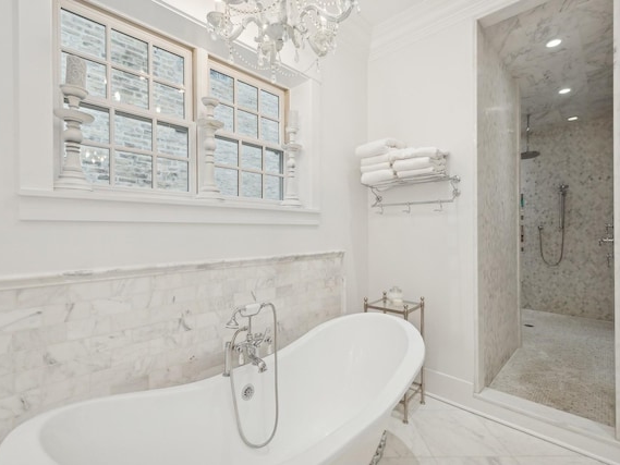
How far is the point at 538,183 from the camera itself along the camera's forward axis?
4338 mm

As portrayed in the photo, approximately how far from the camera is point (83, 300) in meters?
1.19

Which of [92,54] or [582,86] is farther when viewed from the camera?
[582,86]

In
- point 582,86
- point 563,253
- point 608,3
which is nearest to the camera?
point 608,3

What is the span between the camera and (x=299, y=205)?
2.12 meters

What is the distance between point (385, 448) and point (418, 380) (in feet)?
2.19

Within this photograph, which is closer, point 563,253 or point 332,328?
point 332,328

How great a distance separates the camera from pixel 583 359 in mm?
2741

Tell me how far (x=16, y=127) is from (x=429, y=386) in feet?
8.87

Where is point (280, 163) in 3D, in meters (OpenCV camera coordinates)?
(-0.21, -0.50, 2.24)

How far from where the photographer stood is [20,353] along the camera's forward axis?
3.48ft

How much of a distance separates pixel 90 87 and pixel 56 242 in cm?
75

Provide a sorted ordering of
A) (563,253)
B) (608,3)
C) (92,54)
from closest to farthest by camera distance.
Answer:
1. (92,54)
2. (608,3)
3. (563,253)

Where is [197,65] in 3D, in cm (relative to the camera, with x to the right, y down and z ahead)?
(-62, -92, 170)

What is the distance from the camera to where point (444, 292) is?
2.21 metres

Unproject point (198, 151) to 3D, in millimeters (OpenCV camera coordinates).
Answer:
(-619, -449, 1713)

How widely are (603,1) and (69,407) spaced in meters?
3.28

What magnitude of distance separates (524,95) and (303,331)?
3.25 meters

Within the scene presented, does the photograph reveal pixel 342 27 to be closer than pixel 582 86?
Yes

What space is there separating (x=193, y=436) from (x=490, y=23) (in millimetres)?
2939

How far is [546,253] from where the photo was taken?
168 inches

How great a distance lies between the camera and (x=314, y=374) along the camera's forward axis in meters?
1.77

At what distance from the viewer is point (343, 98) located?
2409 mm
